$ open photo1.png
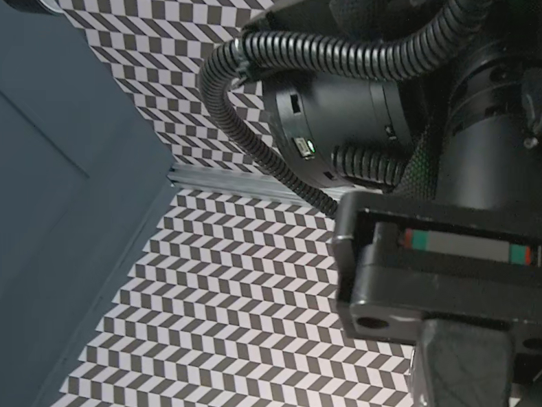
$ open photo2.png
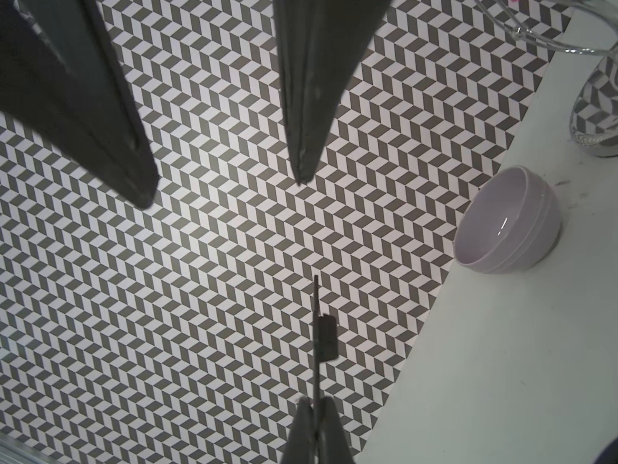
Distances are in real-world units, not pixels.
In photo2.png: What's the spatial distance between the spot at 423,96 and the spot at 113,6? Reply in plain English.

The estimated distance from the spot at 113,6 to the spot at 423,96 is 23.3 inches.

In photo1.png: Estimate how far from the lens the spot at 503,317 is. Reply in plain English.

The estimated depth of the spot at 503,317 from the camera is 3.4 inches.

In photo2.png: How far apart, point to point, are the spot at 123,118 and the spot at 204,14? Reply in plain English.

The straight-line distance between the spot at 123,118 and the spot at 204,14 is 22.0 inches.

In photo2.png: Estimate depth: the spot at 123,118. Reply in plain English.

By my estimate, the spot at 123,118 is 2.9 inches from the camera.

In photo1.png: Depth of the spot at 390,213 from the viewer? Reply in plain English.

By my estimate, the spot at 390,213 is 4.0 inches from the camera.

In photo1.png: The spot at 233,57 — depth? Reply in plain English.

By my estimate, the spot at 233,57 is 7.8 inches from the camera.

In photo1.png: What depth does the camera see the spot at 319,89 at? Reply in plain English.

The spot at 319,89 is at a depth of 7.3 inches.

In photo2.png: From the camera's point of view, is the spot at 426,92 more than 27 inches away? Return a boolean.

False

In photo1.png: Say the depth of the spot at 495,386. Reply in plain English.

By my estimate, the spot at 495,386 is 3.4 inches from the camera.

